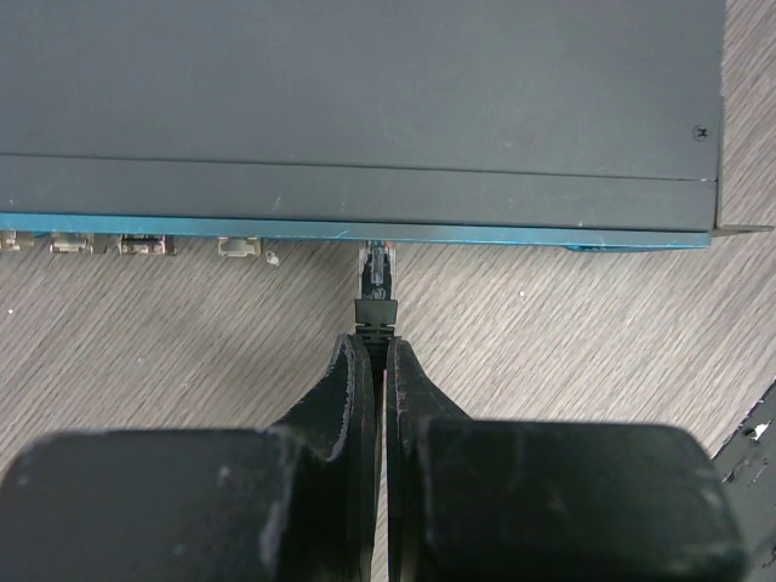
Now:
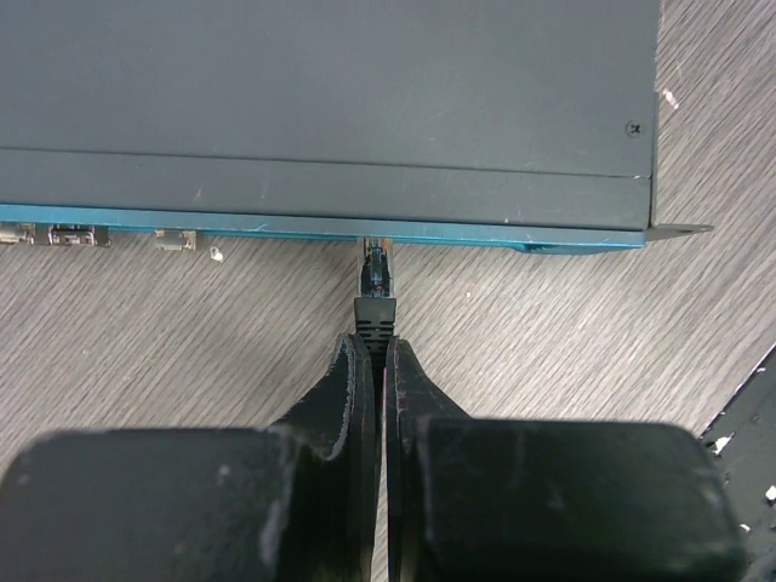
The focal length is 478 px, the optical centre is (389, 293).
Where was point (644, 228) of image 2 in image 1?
[709, 229]
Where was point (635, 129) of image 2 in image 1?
[702, 132]
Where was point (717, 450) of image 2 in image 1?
[756, 436]
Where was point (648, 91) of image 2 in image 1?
[714, 96]
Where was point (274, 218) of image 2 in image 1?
[354, 225]
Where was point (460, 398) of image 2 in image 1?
[513, 394]
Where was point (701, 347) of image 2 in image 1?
[741, 339]
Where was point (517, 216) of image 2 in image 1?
[589, 219]
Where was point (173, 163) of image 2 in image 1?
[250, 169]
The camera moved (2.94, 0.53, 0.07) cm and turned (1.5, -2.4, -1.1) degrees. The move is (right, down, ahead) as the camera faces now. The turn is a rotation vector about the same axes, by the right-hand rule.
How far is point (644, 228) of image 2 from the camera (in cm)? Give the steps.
In image 1: (709, 229)
Lens distortion: small
With the camera's turn undone = (709, 229) rotated by (-1.5, 2.4, 1.1) degrees = (739, 246)
Parallax in x = 739 - 644 = 95 px
Pixels from centre = 739 - 389 = 350 px
Depth = (focal length * move right - pixels from centre * move ahead) / parallax = (478 * 2.94 - 350 * 0.07) / 95 = (1405.32 - 24.5) / 95 = 1380.82 / 95 = 14.5 cm
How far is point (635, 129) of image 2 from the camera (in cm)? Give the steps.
In image 1: (702, 132)
Lens distortion: small
With the camera's turn undone = (702, 132) rotated by (-1.5, 2.4, 1.1) degrees = (732, 148)
Parallax in x = 732 - 635 = 97 px
Pixels from centre = 732 - 389 = 343 px
Depth = (focal length * move right - pixels from centre * move ahead) / parallax = (478 * 2.94 - 343 * 0.07) / 97 = (1405.32 - 24.01) / 97 = 1381.31 / 97 = 14.2 cm
